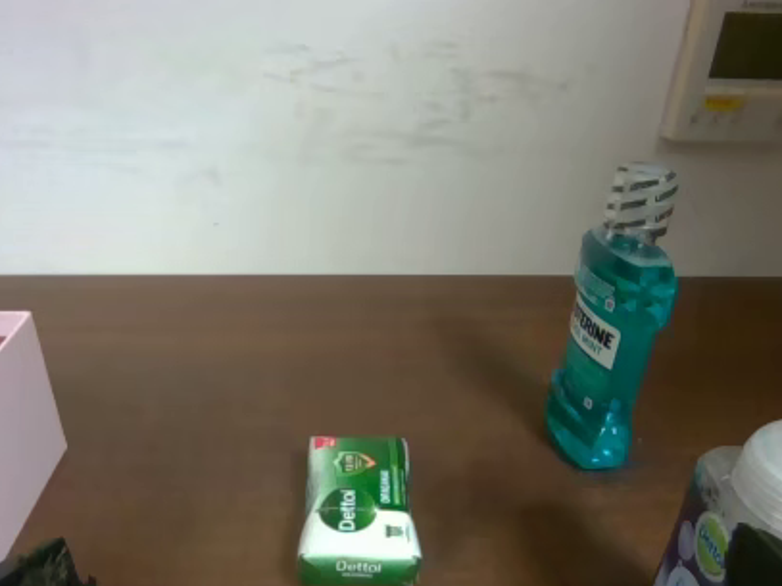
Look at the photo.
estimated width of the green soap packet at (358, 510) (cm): 5.0
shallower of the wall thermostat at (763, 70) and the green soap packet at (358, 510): green soap packet
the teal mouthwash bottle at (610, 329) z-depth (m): 0.347
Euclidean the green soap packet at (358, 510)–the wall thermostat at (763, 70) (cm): 55.4
